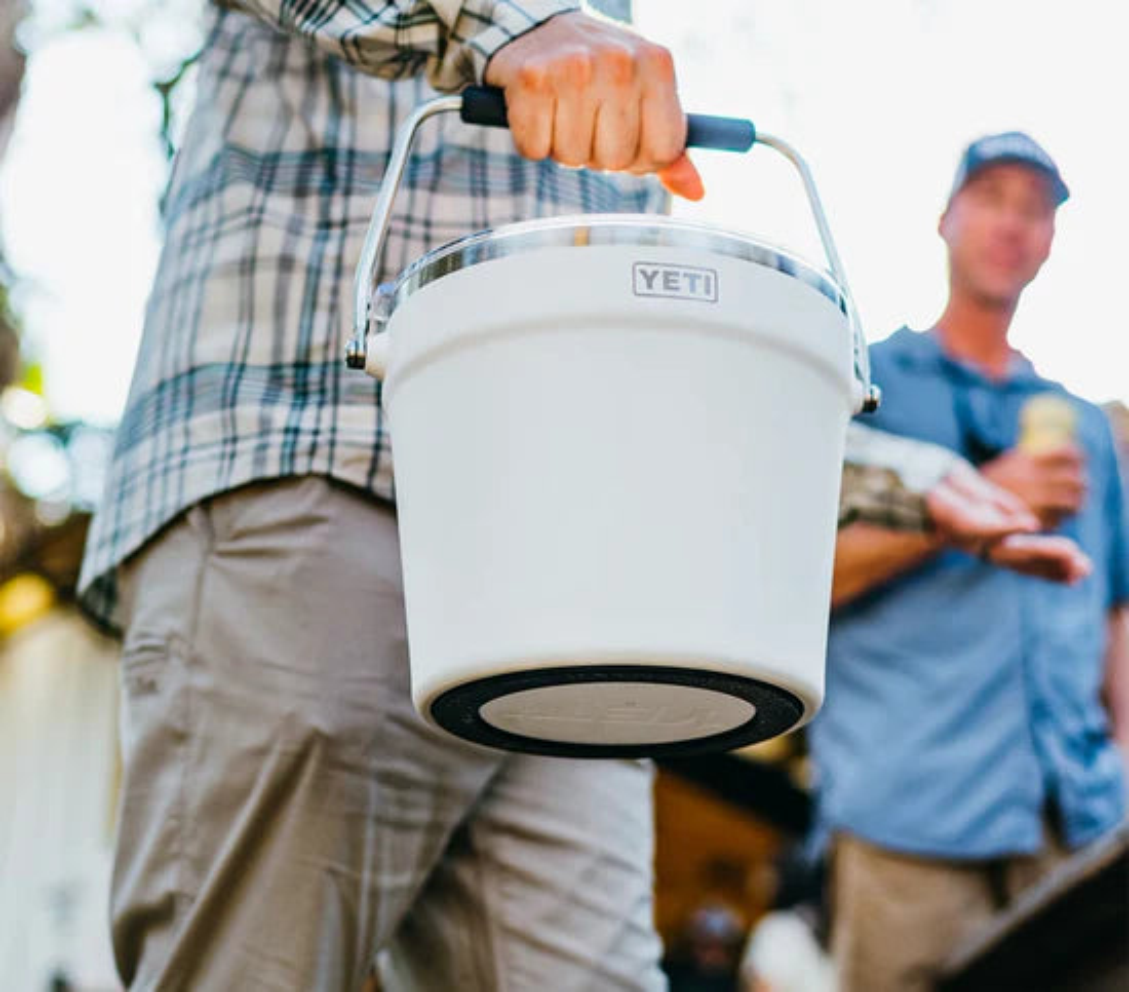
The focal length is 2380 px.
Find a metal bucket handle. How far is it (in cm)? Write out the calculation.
Position in the image: (497, 116)
Edge pixels: (378, 198), (834, 243)
Span in the image = √((834 - 378)² + (243 - 198)²) = 458 px
Physical span ≈ 24.0 cm
Distance from the camera = focal length · physical span / span in the image = 2380 · 24.0 / 458 = 124.7 cm
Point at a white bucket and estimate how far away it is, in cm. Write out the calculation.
Position in the image: (614, 483)
Edge pixels: (606, 220), (623, 750)
Span in the image = √((623 - 606)² + (750 - 220)²) = 530 px
Physical span ≈ 25.1 cm
Distance from the camera = focal length · physical span / span in the image = 2380 · 25.1 / 530 = 112.7 cm
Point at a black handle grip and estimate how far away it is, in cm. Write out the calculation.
Position in the image: (694, 134)
Edge pixels: (462, 103), (756, 136)
Span in the image = √((756 - 462)² + (136 - 103)²) = 296 px
Physical span ≈ 15.7 cm
Distance from the camera = focal length · physical span / span in the image = 2380 · 15.7 / 296 = 126.2 cm
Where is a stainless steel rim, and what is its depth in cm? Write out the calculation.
Position in the image: (596, 239)
Edge pixels: (403, 272), (842, 292)
Span in the image = √((842 - 403)² + (292 - 272)²) = 439 px
Physical span ≈ 21.2 cm
Distance from the camera = focal length · physical span / span in the image = 2380 · 21.2 / 439 = 114.9 cm
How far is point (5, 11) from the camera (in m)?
1.22
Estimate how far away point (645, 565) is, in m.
1.10
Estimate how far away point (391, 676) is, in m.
1.32
